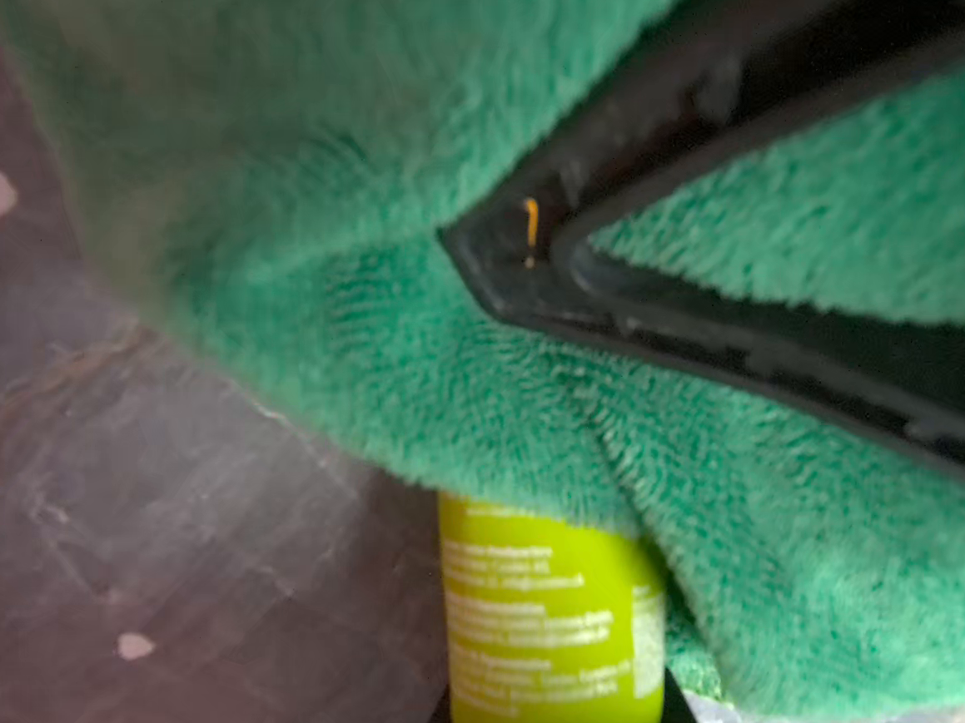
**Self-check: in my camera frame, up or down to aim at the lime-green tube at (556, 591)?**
Up.

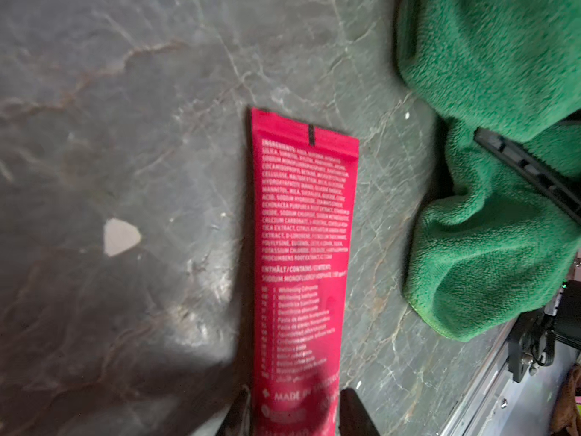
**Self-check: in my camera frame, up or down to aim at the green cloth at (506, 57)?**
Up.

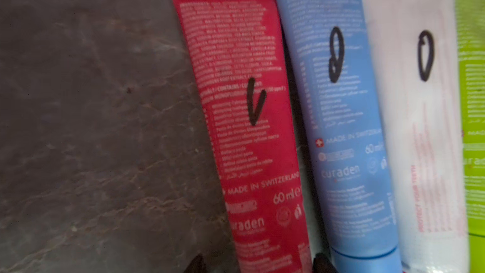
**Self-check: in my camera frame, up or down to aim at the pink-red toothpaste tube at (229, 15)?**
Up.

